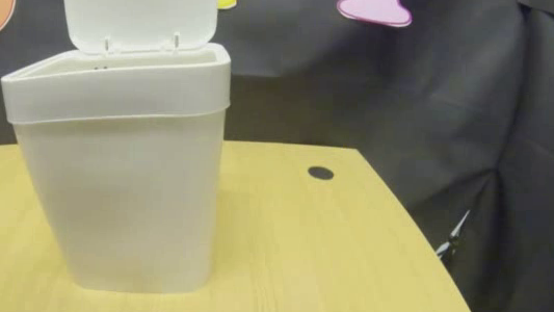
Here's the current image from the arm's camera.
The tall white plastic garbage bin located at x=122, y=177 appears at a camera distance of 10.5in.
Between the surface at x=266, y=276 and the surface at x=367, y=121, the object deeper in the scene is the surface at x=367, y=121.
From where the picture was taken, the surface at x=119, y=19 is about 13.8in away.
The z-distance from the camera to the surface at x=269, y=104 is 29.0in.
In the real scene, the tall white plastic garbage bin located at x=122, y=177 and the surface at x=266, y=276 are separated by 9.4in, point to point.
